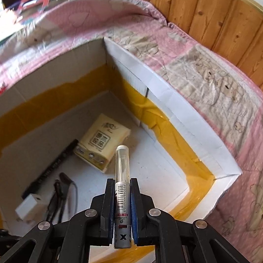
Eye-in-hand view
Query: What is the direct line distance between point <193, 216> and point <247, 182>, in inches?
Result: 8 in
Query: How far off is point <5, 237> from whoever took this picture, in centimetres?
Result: 8 cm
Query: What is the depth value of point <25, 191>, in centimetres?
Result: 18 cm
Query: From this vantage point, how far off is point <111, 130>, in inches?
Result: 9 in
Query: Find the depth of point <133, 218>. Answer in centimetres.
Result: 8 cm
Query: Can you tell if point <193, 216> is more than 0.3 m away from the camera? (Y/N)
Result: N
